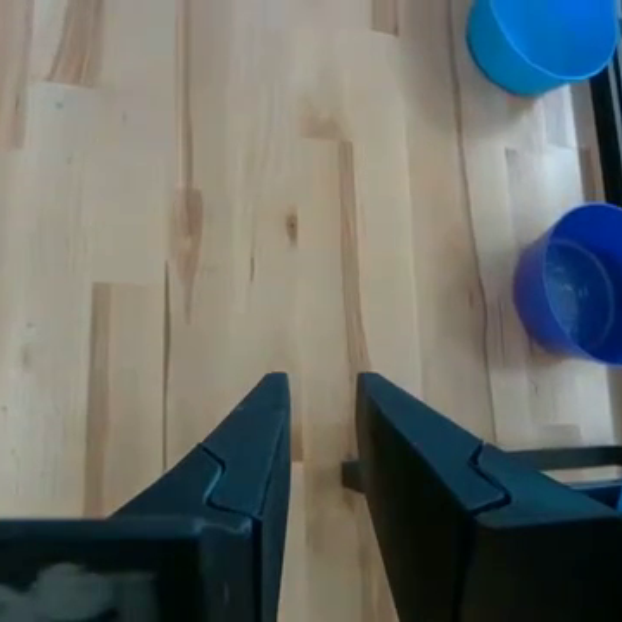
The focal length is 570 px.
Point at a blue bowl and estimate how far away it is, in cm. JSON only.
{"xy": [593, 270], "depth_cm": 44.5}
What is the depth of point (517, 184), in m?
0.445
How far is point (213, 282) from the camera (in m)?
0.361
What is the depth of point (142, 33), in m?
0.379
